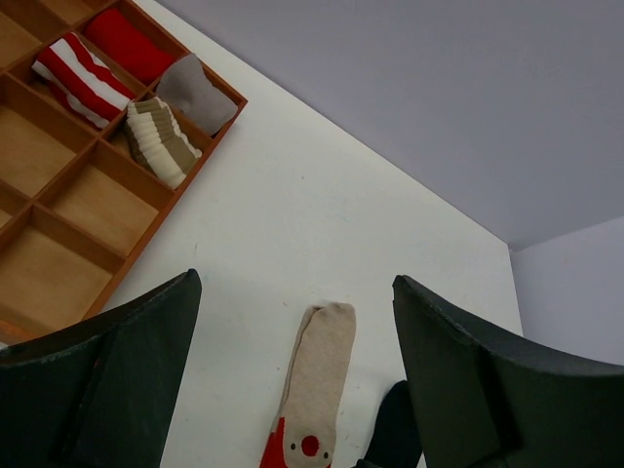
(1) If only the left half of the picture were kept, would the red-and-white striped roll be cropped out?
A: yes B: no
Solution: B
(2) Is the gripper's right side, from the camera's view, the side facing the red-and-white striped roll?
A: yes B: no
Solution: B
